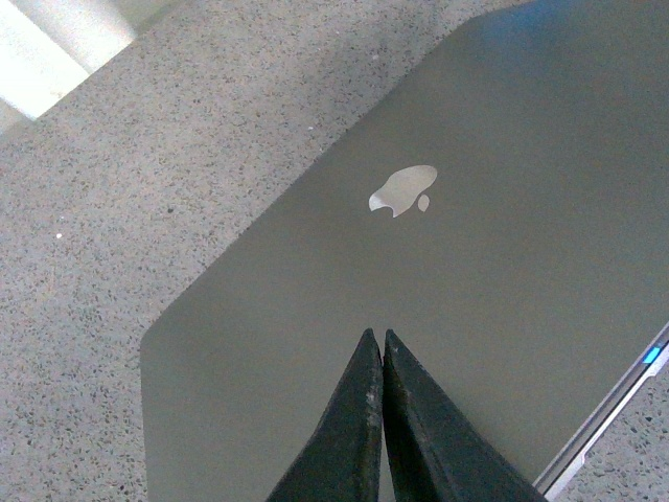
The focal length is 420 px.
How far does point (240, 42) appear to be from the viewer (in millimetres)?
334

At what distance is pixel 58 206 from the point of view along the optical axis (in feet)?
1.015

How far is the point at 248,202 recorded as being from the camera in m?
0.281

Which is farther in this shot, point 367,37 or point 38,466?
point 367,37

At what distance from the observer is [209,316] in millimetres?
250

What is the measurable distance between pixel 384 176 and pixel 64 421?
24.3 centimetres

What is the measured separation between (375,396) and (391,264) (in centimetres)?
16.0

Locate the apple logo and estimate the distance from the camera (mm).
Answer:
[402,190], 251 mm

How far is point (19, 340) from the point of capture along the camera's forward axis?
10.76 inches

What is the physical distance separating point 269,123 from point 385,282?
0.152m

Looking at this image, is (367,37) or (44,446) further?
(367,37)

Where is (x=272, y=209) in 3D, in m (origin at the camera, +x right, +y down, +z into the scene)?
(-0.040, -0.031, 0.269)

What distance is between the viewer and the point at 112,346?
26.0 cm

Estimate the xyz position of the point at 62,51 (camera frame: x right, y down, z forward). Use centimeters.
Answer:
(-21.3, -16.1, 32.3)

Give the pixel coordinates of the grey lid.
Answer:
(491, 283)

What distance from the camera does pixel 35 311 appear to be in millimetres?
279

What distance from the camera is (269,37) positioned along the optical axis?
331 millimetres

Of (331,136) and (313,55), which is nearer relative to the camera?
(331,136)

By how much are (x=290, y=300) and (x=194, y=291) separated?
0.208 ft
